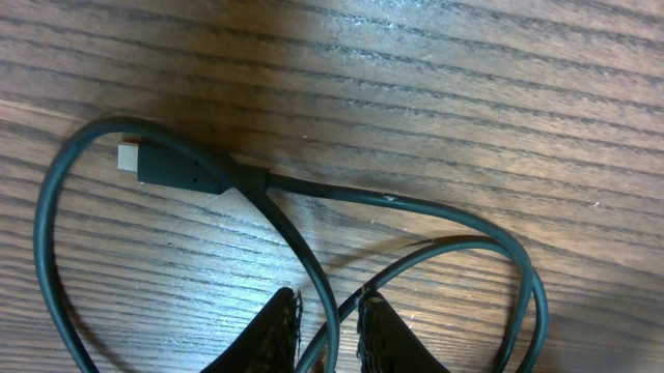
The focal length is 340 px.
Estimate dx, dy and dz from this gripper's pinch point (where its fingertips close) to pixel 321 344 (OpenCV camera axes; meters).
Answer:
(-0.003, 0.024, 0.027)

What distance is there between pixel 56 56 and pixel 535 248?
162 mm

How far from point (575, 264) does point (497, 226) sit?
0.04 meters

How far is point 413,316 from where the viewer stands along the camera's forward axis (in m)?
0.13

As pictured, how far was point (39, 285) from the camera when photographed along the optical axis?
104mm

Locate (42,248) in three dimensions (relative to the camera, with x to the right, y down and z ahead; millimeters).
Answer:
(-86, 18, 99)

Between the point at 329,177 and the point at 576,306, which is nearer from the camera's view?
the point at 329,177

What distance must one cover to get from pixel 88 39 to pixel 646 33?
153 mm

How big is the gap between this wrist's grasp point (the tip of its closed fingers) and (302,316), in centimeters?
3.6

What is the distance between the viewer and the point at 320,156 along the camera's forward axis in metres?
0.10

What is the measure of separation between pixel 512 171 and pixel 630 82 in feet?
0.14

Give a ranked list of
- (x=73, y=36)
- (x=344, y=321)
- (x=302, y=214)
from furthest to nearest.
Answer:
(x=344, y=321), (x=302, y=214), (x=73, y=36)

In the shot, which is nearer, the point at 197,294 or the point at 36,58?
the point at 36,58

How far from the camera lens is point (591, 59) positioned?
100 mm

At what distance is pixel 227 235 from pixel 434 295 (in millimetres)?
81

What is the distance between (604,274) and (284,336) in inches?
5.40

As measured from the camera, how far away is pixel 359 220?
0.11 metres

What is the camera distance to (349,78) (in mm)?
93

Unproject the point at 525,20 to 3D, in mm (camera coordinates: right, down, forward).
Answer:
(53, -46, 92)

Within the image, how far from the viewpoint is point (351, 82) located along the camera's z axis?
93 millimetres

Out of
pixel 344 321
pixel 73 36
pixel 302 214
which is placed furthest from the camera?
pixel 344 321

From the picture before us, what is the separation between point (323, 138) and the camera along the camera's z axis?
9.9 centimetres

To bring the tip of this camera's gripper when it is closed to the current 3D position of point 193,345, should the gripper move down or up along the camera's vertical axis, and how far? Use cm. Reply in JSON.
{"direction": "down", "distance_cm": 2.6}

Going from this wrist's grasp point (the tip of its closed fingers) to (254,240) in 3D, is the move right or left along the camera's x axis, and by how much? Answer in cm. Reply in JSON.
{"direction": "left", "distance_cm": 2.5}

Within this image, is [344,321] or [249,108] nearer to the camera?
[249,108]

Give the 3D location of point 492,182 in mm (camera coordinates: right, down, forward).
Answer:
(53, -1, 113)

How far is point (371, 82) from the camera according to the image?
0.09 meters
